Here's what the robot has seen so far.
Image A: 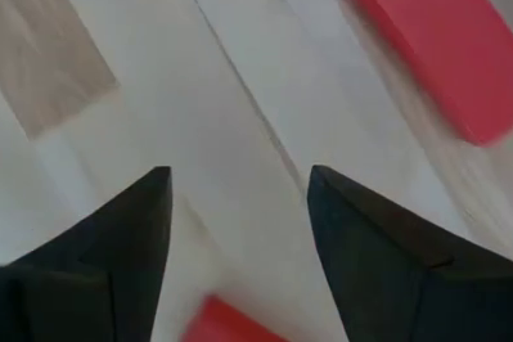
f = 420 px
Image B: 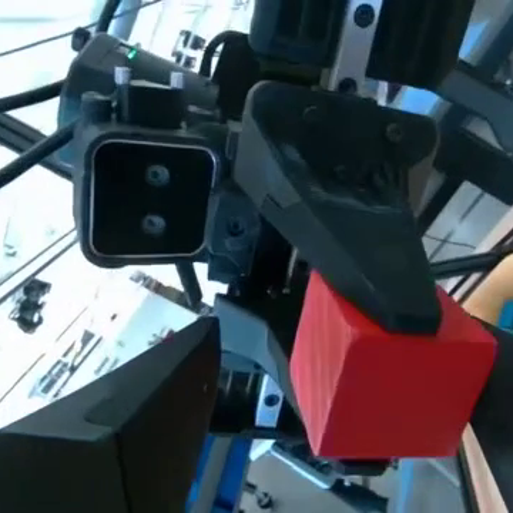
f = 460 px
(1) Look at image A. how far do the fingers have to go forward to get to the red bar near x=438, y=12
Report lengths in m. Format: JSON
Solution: {"estimate_m": 0.045}
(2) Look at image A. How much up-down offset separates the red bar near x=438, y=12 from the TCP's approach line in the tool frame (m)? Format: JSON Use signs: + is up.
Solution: {"up_m": 0.040}
